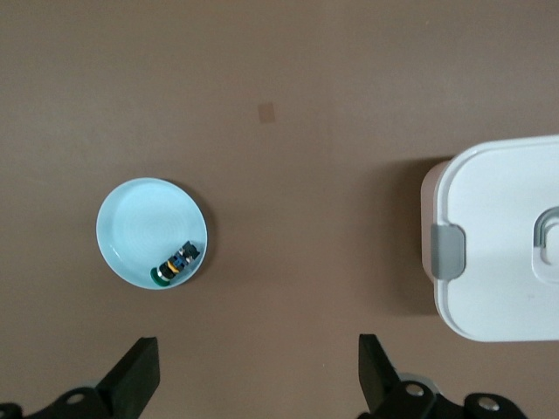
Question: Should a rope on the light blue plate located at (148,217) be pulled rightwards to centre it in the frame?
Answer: yes

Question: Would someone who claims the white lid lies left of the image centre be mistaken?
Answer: yes

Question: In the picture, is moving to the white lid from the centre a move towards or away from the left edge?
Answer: away from

